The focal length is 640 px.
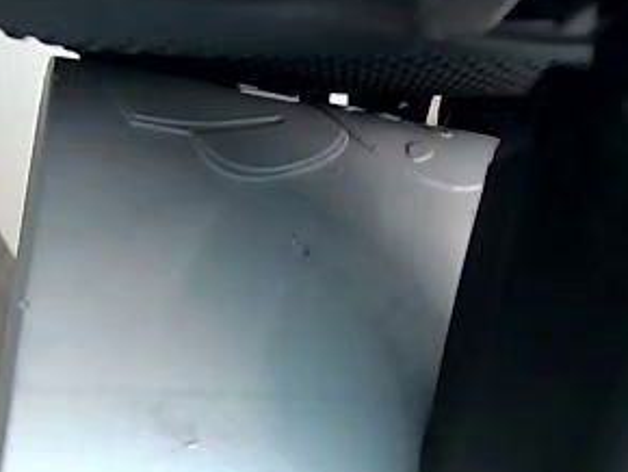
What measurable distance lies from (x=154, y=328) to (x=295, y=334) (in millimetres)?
17

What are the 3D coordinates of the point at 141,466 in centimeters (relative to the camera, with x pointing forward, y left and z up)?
(7.7, 2.0, -2.7)

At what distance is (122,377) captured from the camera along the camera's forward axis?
76 millimetres

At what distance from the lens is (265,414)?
0.261ft

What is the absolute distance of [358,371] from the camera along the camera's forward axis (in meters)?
0.081

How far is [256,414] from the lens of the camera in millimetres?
79

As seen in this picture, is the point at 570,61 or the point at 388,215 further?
the point at 388,215

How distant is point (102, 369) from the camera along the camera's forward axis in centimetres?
7.5

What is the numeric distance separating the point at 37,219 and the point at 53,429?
0.024 meters

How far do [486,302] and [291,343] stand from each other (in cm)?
2.5

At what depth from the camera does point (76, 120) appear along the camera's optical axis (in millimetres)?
74

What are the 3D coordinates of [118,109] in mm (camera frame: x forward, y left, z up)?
(75, 23, 15)

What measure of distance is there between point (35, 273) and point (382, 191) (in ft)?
0.140

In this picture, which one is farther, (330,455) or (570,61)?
(330,455)

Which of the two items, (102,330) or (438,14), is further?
(102,330)

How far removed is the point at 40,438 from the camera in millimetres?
74

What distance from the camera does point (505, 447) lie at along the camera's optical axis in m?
0.062

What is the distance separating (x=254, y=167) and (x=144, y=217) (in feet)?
0.048

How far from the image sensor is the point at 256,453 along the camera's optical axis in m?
0.080

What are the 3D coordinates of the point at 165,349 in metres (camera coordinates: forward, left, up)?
(0.077, 0.018, -0.013)
